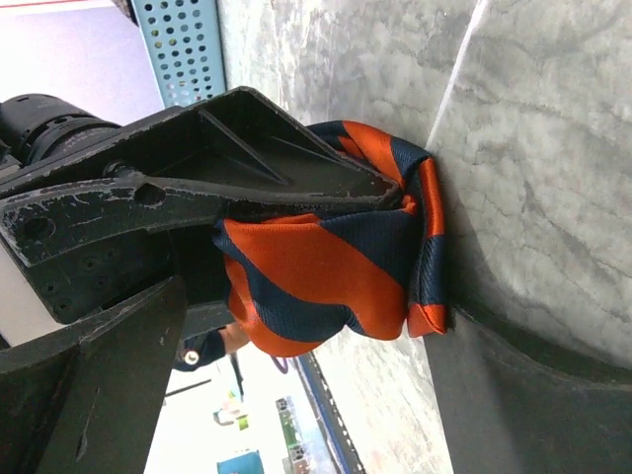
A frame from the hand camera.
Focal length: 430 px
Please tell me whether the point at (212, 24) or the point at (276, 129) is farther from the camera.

point at (212, 24)

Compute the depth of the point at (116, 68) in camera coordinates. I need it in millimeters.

728

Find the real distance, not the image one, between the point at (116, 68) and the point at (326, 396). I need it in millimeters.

646

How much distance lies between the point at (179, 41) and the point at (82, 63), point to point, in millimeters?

336

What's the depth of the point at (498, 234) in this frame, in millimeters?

107

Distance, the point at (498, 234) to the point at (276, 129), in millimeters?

91

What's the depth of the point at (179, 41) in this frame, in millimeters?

477

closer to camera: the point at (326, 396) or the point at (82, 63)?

point at (326, 396)

